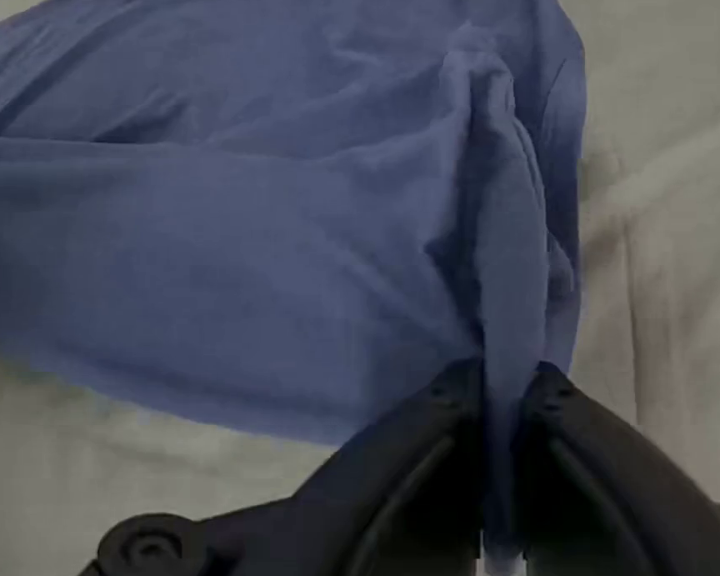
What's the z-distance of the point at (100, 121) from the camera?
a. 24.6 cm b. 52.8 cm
a
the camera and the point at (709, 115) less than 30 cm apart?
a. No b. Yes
b
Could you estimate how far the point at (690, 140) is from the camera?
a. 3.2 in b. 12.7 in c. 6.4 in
c
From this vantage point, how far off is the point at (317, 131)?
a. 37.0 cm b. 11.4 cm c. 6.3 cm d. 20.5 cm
d
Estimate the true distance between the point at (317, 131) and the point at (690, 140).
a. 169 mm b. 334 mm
a
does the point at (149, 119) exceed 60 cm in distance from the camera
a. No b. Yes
a
